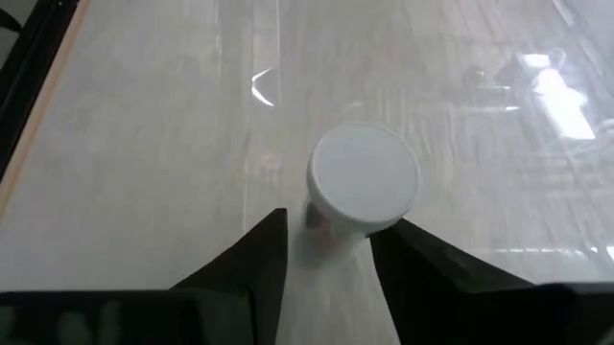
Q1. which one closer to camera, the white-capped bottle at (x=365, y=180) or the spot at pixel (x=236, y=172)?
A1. white-capped bottle at (x=365, y=180)

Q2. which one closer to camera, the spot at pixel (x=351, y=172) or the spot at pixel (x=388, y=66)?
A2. spot at pixel (x=351, y=172)

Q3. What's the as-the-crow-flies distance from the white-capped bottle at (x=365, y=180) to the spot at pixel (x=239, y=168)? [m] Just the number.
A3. 0.081

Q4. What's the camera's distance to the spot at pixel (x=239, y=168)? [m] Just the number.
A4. 0.143

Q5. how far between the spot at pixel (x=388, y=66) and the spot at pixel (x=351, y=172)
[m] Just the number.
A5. 0.125

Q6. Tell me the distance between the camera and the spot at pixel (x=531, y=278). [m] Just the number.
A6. 0.129

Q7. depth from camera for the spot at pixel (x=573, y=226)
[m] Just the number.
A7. 0.142

